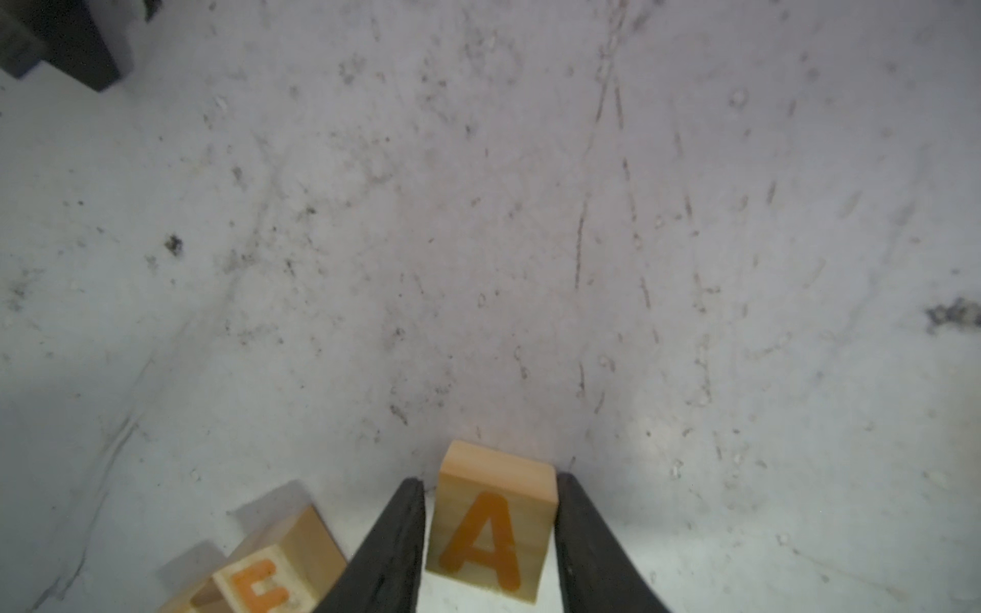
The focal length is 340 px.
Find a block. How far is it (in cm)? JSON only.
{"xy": [495, 490], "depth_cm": 8.5}
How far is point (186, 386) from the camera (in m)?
0.113
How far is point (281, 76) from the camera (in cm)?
9.2
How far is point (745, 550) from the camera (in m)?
0.092
